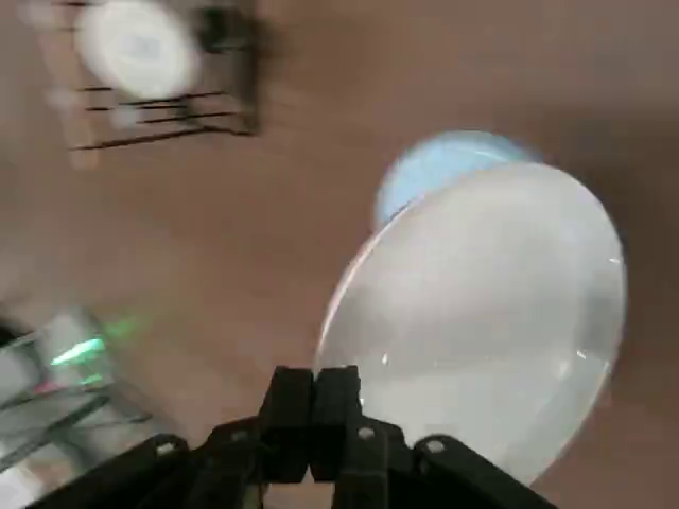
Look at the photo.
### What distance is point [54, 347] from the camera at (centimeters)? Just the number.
94.4

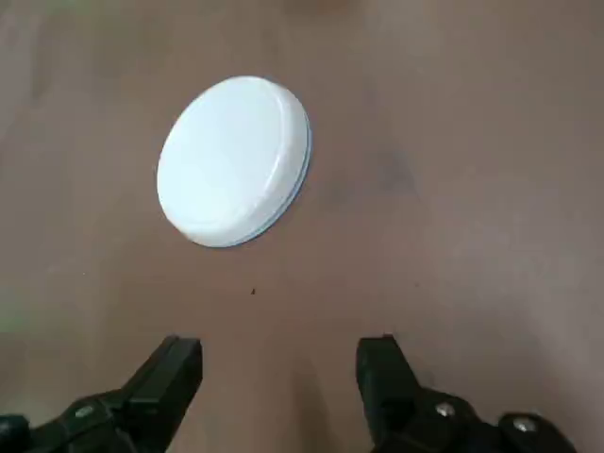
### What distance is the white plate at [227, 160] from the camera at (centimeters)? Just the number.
34.0

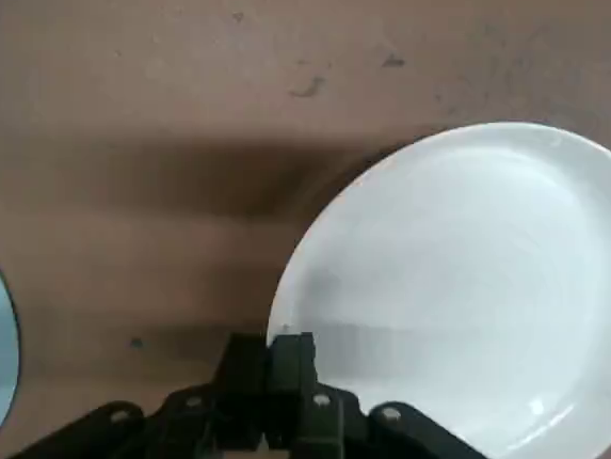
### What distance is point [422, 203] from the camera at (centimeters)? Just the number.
17.0

